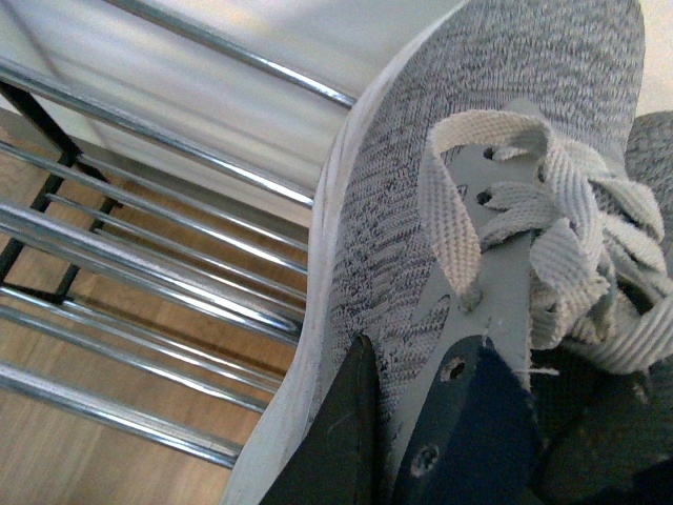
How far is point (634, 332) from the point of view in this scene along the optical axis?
0.218 ft

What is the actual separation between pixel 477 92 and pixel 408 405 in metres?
0.09

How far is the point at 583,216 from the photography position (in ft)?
0.22

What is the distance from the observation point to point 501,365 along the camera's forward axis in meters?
0.06

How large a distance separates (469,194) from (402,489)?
5.8cm

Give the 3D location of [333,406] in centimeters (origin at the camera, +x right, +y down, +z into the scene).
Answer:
(0.0, 2.6, 7.2)

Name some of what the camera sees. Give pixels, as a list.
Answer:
- off-white laces (567, 209)

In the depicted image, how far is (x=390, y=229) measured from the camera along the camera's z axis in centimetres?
10.7

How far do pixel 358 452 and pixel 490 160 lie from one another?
0.07 meters

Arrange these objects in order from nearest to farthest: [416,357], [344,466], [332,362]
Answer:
[344,466], [416,357], [332,362]

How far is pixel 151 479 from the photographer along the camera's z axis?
2.079ft

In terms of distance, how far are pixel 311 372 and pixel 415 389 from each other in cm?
4.8

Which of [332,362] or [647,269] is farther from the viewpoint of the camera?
[332,362]

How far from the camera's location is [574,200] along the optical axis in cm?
7.1

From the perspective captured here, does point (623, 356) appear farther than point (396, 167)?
No

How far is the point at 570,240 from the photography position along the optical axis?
6.6 cm

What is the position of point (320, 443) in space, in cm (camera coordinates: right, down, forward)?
(-0.2, 2.8, 6.4)

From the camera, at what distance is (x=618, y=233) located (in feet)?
0.24
